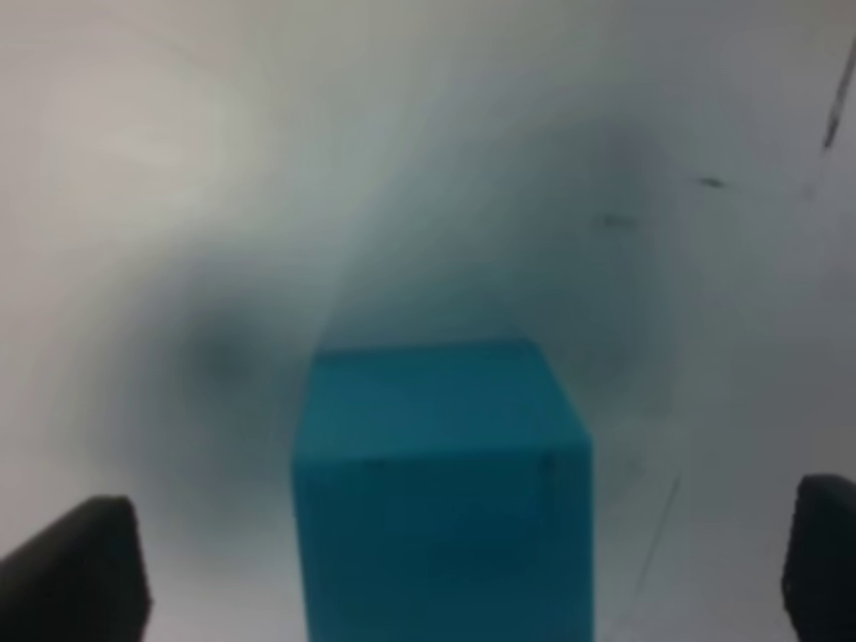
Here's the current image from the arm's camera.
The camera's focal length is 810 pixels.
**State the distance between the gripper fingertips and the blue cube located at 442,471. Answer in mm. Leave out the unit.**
18

